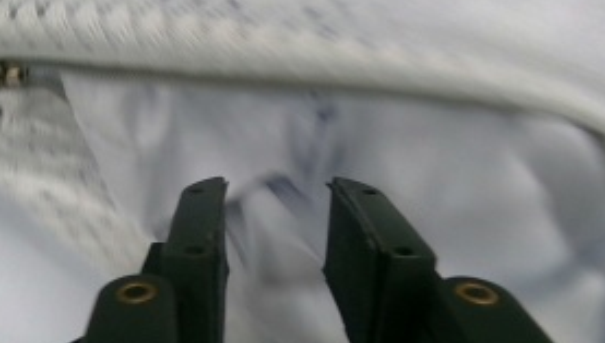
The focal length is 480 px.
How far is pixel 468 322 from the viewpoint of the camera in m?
0.065

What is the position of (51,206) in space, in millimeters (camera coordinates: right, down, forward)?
(-86, 12, 152)

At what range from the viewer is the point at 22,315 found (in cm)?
14.1

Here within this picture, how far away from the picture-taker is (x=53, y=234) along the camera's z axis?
0.153 m

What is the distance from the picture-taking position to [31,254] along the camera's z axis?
5.82 inches

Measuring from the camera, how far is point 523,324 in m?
0.066

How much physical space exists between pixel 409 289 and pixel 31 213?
5.29 inches

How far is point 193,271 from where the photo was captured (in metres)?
0.071

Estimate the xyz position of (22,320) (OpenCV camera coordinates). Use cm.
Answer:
(-9.1, 4.8, 14.1)

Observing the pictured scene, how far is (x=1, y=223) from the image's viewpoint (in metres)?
0.148

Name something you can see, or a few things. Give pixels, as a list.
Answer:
- cloth [431,49]

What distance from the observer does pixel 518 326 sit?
6.5 centimetres
